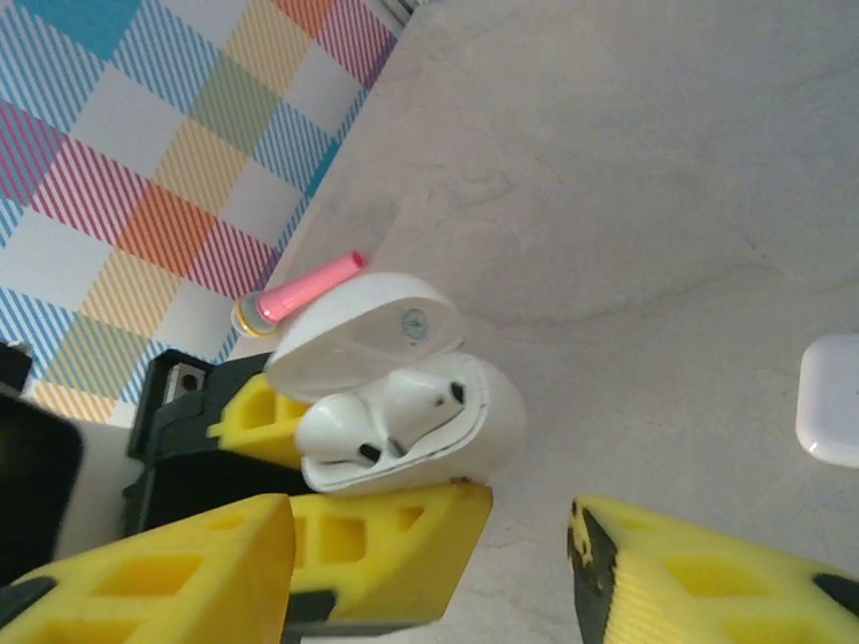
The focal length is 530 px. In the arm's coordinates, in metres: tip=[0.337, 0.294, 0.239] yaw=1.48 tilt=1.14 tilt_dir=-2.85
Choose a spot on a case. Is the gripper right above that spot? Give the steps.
Case: at (490, 423)
Going straight down, the gripper lands at: (735, 593)
Error right in the image ≈ 0.013 m (measured parallel to the ground, though from here the point appears left of the landing spot)
Error up in the image ≈ 0.015 m
Image right, in the arm's axes = (cos(yaw), sin(yaw)) = (cos(1.48), sin(1.48)) = (0.091, 0.996)
Image up, in the arm's axes = (-sin(yaw), cos(yaw)) = (-0.996, 0.091)
Move = error right × image right + error up × image up = 0.013 × (0.091, 0.996) + 0.015 × (-0.996, 0.091) = (-0.014, 0.014) m
New position = tip + move = (0.337, 0.294) + (-0.014, 0.014) = (0.323, 0.308) m
Distance to move = √((-0.014)² + 0.014²) = 0.01980 m
Lined up (within 0.02 m)? 0.01980 < 0.02, so yes
